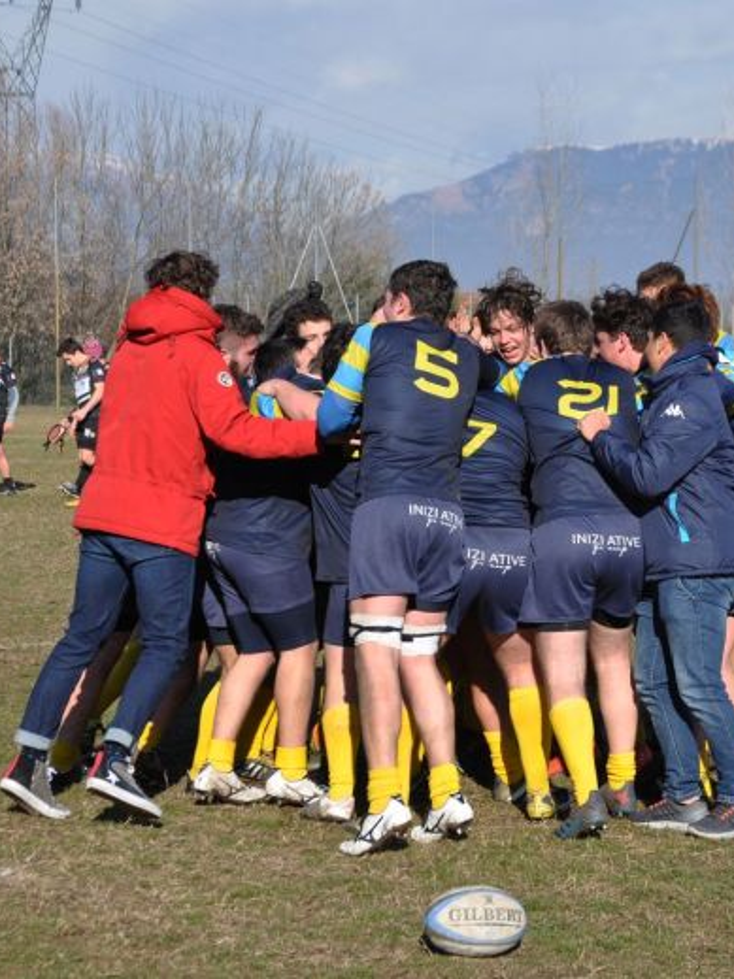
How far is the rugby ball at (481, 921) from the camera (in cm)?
493.4
